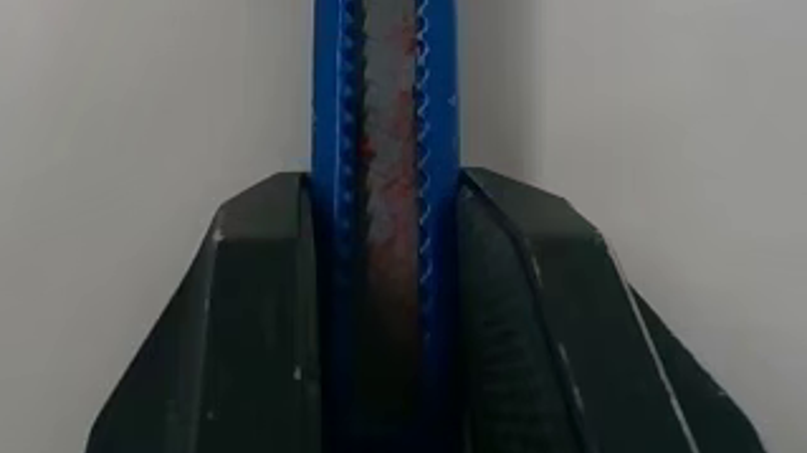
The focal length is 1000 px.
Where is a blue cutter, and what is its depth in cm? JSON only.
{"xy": [388, 18], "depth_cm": 9.6}
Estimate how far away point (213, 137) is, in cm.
11.1
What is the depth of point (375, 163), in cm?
9.1
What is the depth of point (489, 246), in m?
0.079
